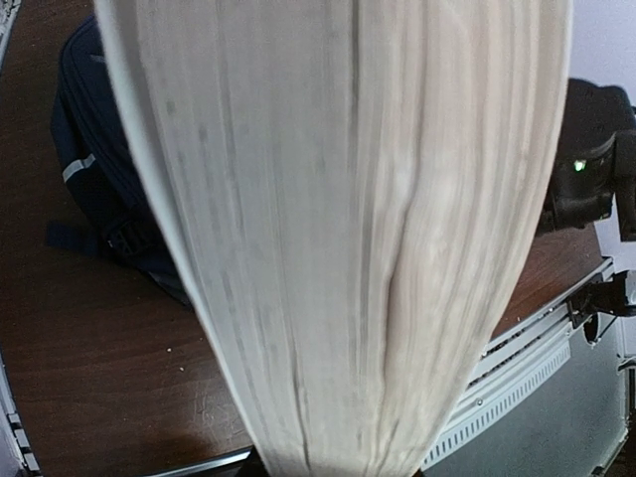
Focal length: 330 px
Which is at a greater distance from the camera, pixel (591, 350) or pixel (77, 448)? Pixel (591, 350).
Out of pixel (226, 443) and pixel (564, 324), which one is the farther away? Pixel (564, 324).
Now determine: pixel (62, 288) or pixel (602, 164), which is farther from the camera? Pixel (62, 288).
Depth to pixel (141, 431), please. 27 cm.
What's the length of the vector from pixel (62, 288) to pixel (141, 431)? 17 cm.
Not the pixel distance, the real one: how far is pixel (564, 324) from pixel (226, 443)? 61 cm.
